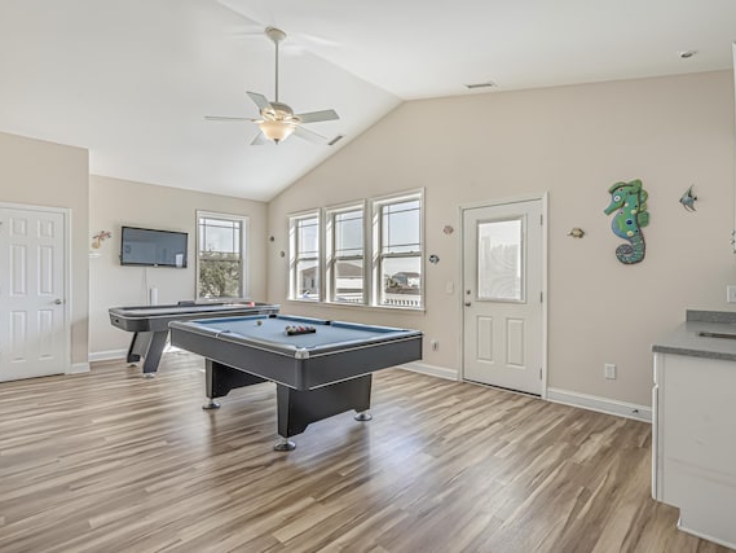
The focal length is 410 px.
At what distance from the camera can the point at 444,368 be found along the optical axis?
481 cm

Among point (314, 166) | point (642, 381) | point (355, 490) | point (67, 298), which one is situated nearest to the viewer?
point (355, 490)

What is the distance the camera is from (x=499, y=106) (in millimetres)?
4315

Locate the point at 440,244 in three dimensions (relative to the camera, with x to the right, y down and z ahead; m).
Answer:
(0.86, -0.39, 4.88)

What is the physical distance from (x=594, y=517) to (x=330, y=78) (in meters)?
4.45

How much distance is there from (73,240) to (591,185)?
572cm

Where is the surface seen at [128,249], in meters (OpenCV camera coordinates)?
(-3.39, -0.38, 5.78)

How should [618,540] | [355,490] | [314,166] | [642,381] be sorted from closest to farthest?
[618,540] < [355,490] < [642,381] < [314,166]

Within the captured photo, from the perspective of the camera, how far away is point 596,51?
3024 millimetres

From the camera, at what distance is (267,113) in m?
3.28

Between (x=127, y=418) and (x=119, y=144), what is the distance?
335 cm

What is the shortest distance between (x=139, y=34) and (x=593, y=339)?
15.9ft

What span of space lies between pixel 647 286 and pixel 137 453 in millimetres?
4095

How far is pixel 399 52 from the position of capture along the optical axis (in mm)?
3604

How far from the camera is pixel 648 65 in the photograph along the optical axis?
10.4 ft

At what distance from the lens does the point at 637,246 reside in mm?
3441

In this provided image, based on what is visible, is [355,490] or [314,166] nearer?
[355,490]

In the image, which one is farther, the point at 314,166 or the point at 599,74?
the point at 314,166

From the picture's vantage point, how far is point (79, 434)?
10.1 feet

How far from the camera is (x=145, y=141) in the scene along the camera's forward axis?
5.01 metres

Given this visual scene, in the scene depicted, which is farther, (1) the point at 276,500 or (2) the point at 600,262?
(2) the point at 600,262

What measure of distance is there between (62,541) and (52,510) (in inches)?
13.2

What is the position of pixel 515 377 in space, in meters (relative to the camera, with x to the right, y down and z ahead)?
(1.52, 1.04, 4.22)
